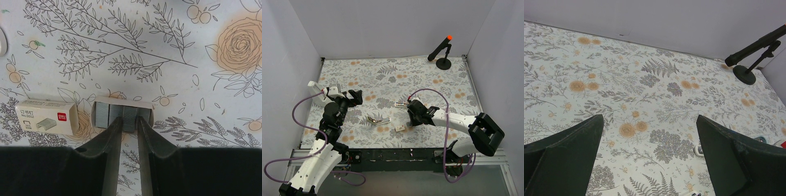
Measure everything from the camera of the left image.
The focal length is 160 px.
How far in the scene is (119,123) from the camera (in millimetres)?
128

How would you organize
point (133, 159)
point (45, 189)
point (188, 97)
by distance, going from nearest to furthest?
point (45, 189) → point (188, 97) → point (133, 159)

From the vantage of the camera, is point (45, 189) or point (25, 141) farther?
point (25, 141)

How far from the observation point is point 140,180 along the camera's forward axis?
19.4 cm

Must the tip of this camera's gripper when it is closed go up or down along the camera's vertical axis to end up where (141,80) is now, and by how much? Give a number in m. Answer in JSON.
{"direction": "up", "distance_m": 0.037}

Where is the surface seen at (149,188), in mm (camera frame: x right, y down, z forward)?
(8, 38, 68)

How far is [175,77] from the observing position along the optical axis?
14.3 cm

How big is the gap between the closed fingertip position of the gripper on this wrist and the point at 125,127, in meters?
0.010

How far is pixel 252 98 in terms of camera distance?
142mm

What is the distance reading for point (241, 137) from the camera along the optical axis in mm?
157

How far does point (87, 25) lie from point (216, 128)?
152 mm

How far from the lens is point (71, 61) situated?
0.148 meters

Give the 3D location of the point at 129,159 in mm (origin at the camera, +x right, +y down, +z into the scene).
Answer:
(-2, 68, 183)

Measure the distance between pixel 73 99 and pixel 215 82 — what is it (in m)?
0.135

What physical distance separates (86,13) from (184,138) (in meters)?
0.148

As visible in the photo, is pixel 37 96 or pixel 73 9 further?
pixel 37 96

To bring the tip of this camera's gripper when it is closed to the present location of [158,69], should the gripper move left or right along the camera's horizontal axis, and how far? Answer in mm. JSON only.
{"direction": "right", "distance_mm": 26}

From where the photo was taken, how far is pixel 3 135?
192 millimetres

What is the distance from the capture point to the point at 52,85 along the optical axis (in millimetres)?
160

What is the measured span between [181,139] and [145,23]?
0.381 ft

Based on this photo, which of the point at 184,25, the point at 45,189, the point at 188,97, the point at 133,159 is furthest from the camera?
the point at 133,159

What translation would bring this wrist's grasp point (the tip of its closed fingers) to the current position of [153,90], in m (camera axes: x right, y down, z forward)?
(0.022, -0.028, 0.000)

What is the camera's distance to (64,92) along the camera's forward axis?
6.34 inches

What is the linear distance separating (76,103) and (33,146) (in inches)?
3.42

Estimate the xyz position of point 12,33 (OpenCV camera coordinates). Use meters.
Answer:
(-0.108, -0.060, 0.145)

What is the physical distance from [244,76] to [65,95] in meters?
0.165

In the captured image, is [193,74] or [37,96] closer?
[193,74]
